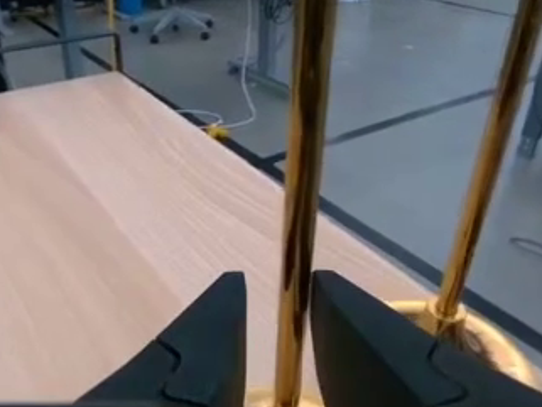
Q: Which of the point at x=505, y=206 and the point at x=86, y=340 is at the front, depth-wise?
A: The point at x=86, y=340.
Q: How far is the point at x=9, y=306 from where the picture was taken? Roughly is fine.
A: 0.2 meters.
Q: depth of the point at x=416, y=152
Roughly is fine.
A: 2.6 meters.
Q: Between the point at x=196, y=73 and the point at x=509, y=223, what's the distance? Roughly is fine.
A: 2.1 meters.
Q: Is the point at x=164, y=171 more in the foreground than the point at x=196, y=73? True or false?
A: True.
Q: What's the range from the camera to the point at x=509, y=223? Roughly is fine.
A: 2.1 meters.
